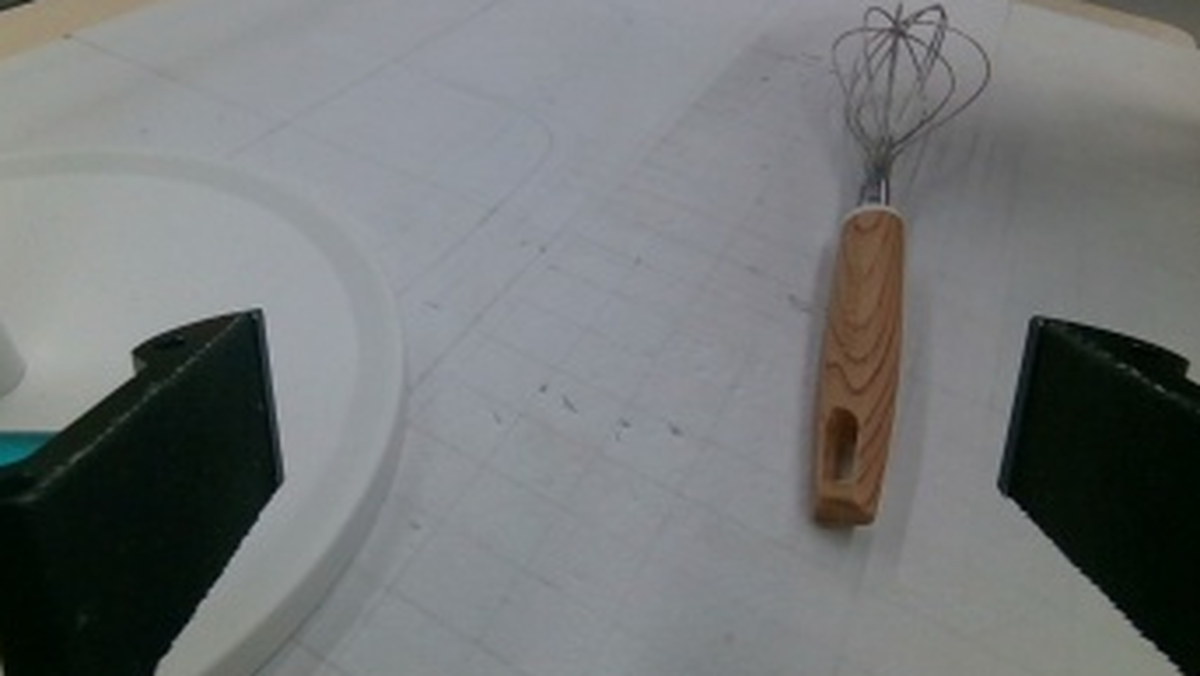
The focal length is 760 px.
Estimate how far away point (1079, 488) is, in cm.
8.3
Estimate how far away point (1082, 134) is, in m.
0.374
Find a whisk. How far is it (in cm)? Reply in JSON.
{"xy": [893, 61], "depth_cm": 41.3}
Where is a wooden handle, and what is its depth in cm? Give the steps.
Position in the image: (858, 341)
Edge pixels: (824, 362), (897, 370)
Size in pixels = sqrt((897 - 824)^2 + (370 - 362)^2) = 73 px
Physical size: about 2.0 cm
Depth = focal length * physical size / size in pixels = 760 * 2.0 / 73 = 20.8 cm
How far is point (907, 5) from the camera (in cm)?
48.1
